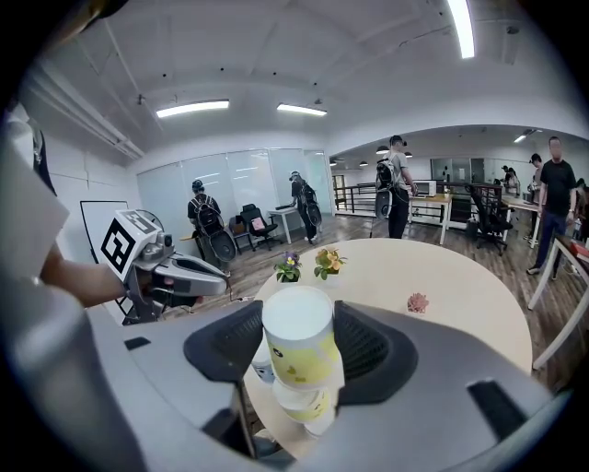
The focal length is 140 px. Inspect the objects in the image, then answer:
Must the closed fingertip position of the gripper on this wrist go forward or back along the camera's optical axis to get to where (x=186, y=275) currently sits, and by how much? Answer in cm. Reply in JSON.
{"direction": "forward", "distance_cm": 4.8}

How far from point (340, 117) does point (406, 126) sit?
1919mm

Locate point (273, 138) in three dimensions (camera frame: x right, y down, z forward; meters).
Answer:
(-0.682, -2.551, 3.262)

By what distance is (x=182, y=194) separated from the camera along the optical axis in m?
2.485

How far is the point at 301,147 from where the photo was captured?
3.695 metres

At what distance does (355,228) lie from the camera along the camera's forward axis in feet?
10.436

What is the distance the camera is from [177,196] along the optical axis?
95.59 inches

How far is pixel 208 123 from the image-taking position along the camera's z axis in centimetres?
239.3

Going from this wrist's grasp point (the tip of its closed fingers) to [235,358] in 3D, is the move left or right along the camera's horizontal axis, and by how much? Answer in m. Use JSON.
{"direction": "left", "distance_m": 0.029}

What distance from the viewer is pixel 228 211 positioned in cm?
308.0

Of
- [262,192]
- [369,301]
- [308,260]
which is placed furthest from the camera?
[262,192]

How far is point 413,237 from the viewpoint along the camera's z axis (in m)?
2.142

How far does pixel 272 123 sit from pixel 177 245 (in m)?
3.858

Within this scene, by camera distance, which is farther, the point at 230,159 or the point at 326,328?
the point at 230,159

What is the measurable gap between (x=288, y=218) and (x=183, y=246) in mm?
2693

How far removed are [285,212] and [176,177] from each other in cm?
260.6

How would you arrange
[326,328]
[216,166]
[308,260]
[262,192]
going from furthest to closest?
[262,192] > [216,166] > [308,260] > [326,328]

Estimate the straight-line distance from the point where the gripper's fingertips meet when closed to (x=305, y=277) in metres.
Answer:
0.494

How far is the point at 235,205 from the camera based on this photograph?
313.8 centimetres

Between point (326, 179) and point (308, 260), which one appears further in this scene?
point (326, 179)

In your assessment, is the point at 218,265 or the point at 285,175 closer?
the point at 218,265

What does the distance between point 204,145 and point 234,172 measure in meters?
0.967

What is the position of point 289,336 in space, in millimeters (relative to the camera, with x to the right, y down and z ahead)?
(-6, 64, 77)

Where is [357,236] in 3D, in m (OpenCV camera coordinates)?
(1.190, 0.043, 2.725)

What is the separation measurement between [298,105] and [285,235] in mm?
2959

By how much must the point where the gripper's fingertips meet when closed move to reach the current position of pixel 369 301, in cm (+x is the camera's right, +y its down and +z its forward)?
(22.8, 15.9, 28.0)

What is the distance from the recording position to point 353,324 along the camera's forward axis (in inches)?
2.64
